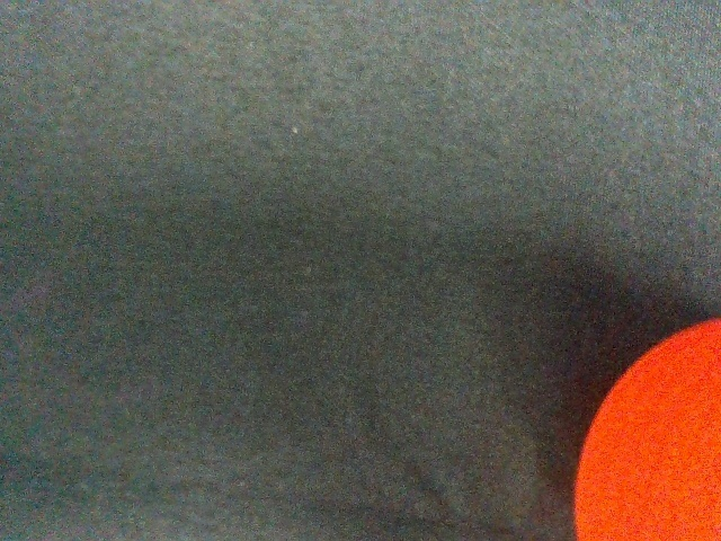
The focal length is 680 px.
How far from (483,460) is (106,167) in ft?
0.271

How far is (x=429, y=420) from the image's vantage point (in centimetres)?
11.9

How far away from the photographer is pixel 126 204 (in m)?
0.119

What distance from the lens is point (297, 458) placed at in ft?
0.391

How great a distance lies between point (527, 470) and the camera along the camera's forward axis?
11.8 centimetres

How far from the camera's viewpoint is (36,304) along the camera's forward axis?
0.393ft

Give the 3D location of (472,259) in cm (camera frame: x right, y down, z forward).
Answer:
(1.9, -0.2, 11.8)

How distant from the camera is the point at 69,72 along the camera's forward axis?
0.391ft

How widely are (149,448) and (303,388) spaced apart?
2.9 centimetres

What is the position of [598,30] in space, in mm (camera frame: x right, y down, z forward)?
(40, -41, 118)

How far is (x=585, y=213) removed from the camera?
0.118 metres

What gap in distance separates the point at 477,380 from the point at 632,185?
43 millimetres

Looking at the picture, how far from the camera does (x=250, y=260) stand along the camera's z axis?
119 millimetres

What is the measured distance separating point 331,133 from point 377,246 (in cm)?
2.1

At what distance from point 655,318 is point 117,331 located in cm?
9.2

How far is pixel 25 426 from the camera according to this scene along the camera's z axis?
0.120 m

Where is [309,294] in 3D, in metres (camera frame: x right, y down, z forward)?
(-0.009, 0.004, 0.119)
